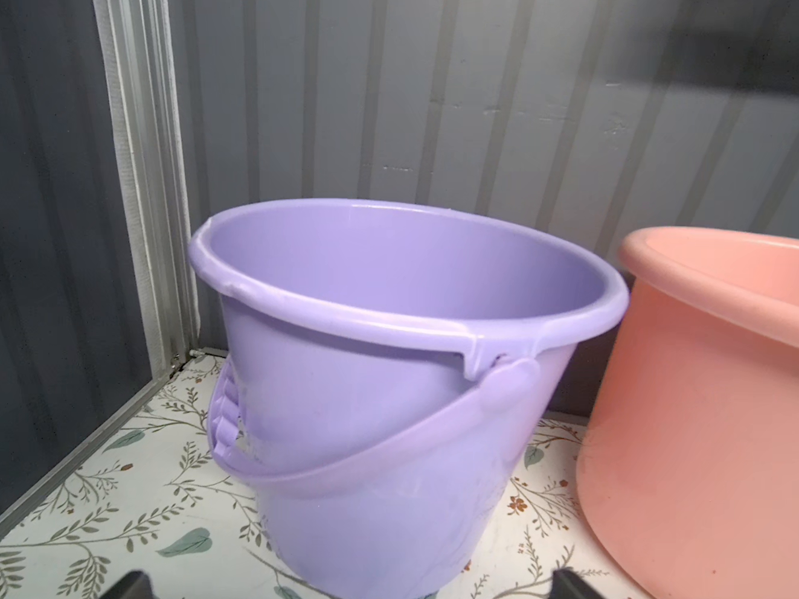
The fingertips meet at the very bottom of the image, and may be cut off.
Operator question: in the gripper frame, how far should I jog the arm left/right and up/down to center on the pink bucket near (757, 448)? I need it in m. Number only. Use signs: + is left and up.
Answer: (-0.179, -0.024)
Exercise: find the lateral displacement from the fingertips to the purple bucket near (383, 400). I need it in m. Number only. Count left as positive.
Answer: -0.013
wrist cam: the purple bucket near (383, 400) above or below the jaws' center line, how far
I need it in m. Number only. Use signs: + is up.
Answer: 0.011
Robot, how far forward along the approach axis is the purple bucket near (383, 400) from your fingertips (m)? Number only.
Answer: 0.060
